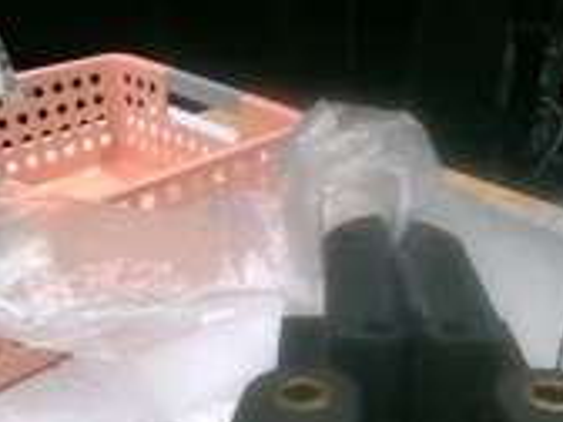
Input: Along the viewing direction, how far away is the basket at (105,92)? Give it in inches. Round it.
Output: I'd estimate 22 inches.
Input: What is the distance between the camera and the spot at (31,279)? Give it in inches. Round it.
Output: The camera is 7 inches from the spot at (31,279).
Input: What is the depth value of the spot at (467,122)? Give it in inches. Round it.
Output: Close to 70 inches.
Input: The basket at (105,92) and the spot at (330,18): distance? Give it in inches. Round it.
Output: Straight line: 42 inches.
Input: Tell me how far into the scene the spot at (299,386) sits, measured from the camera. Give it in inches. Round it.
Output: It's about 3 inches away.
Input: Depth of the spot at (480,48) minus depth of the spot at (122,192)? Give it in inches. Round it.
Output: My estimate is 54 inches.
Input: Which object lies further away from the lens, the spot at (444,373) or the spot at (330,18)?
Output: The spot at (330,18).
